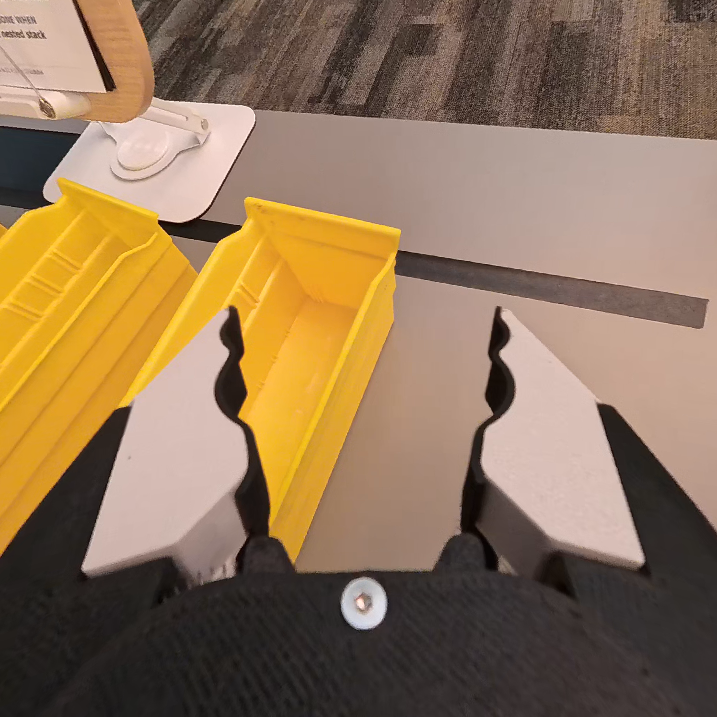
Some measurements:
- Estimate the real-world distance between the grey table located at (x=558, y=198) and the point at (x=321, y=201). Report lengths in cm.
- 21.1 centimetres
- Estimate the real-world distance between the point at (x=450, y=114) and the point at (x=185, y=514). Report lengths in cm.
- 158.9 centimetres
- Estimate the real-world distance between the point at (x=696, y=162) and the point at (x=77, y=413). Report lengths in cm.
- 51.5 centimetres
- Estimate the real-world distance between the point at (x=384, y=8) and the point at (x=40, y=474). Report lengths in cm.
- 214.8 centimetres
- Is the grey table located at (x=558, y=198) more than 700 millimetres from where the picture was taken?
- no
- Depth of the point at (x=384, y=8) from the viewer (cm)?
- 162.1 centimetres
